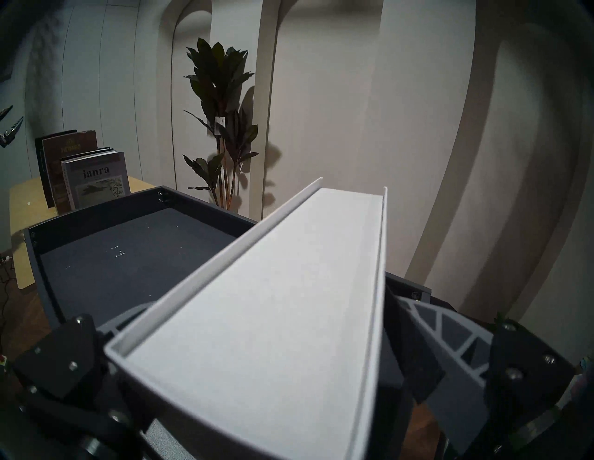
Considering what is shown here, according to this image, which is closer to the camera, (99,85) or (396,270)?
(396,270)

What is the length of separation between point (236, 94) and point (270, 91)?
260 mm

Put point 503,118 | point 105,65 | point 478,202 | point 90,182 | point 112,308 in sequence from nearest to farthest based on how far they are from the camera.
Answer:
point 112,308 → point 90,182 → point 503,118 → point 478,202 → point 105,65

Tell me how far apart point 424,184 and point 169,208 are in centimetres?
122.3

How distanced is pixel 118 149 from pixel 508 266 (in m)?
3.63

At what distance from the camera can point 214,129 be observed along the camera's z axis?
5.066ft

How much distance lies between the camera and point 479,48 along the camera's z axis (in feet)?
3.00

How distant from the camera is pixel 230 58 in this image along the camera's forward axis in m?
1.25

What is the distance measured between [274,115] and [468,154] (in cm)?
134.7

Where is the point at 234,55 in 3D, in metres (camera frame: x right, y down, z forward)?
(-0.362, -1.063, 1.234)

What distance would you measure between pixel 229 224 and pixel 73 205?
39.5 centimetres

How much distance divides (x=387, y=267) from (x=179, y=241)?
1.41m

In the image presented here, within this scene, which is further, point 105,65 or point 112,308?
point 105,65

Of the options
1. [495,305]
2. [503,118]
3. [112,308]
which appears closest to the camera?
[112,308]

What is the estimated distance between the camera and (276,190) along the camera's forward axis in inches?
76.24

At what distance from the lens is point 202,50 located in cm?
119.8

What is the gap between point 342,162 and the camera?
1.55 m

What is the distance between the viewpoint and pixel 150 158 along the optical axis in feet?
7.90

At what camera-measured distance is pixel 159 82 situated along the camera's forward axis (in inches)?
78.35

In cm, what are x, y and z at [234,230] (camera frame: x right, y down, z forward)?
(-12.6, -0.1, 48.1)

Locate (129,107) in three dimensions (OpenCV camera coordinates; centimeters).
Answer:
(-179.6, -135.7, 214.9)

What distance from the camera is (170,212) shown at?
0.57 m

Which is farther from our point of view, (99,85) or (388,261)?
(99,85)
